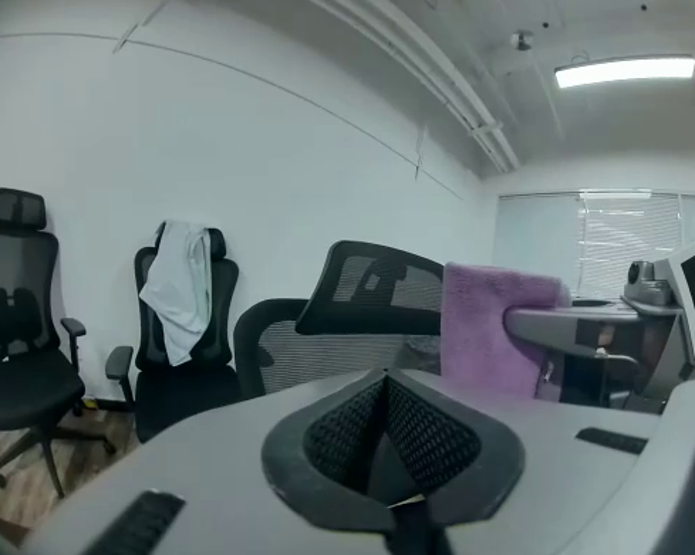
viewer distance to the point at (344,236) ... 151.5 centimeters.
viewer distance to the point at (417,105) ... 171.2 centimeters.
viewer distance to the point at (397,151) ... 165.7 centimeters.
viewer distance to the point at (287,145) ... 120.7 centimeters.
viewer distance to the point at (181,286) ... 88.1 centimeters.
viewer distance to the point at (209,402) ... 76.9 centimeters.
